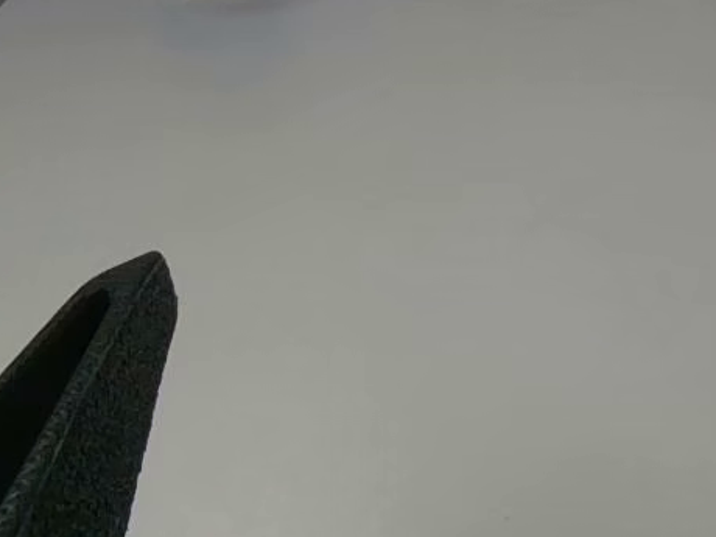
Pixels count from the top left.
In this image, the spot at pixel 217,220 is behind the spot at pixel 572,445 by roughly 109 mm.
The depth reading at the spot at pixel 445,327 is 312 mm.
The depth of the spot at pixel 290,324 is 325 mm.
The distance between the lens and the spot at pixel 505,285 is 322 mm.
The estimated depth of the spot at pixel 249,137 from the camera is 418 mm.
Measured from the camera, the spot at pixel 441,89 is 427 mm away.
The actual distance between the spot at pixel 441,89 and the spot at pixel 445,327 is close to 148 mm.
